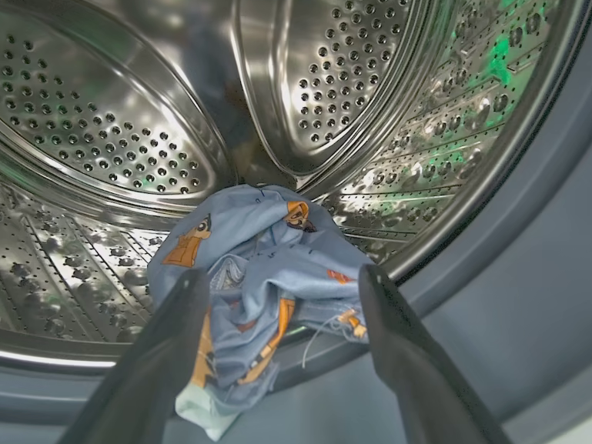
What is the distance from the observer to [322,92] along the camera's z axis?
40.7 cm

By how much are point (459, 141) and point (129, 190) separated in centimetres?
35.1

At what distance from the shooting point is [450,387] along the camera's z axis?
0.212 ft

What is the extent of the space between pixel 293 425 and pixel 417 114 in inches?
12.79

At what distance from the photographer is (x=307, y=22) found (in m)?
0.367

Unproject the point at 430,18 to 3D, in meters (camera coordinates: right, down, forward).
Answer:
(0.132, -0.201, 0.364)

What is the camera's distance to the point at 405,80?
15.68 inches

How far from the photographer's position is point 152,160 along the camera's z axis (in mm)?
426

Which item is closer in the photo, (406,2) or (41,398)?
(41,398)

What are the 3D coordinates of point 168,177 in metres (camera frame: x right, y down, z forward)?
(-0.147, -0.051, 0.434)

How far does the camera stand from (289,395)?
177mm

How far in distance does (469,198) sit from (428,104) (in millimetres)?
243

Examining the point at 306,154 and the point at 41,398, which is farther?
the point at 306,154

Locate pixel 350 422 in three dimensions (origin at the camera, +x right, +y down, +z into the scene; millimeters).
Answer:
(22, 81, 154)

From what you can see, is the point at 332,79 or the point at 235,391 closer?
the point at 235,391

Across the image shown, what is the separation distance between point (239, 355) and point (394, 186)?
26.2cm

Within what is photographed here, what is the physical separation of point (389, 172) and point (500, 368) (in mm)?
287

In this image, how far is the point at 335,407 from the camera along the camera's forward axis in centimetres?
16.3

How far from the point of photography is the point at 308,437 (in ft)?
0.519

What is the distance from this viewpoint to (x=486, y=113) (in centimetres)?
30.6

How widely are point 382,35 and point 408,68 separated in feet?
0.143
